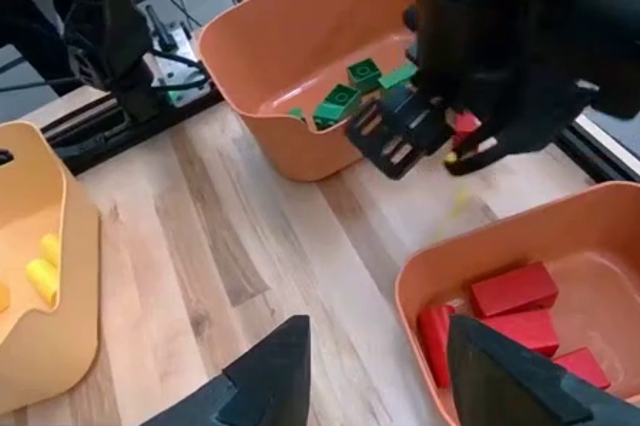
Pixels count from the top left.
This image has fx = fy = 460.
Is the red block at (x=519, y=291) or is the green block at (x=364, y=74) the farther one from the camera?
The green block is the more distant one.
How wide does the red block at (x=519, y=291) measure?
Looks like 3.2 centimeters.
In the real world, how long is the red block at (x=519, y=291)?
About 6.3 centimeters, I think.
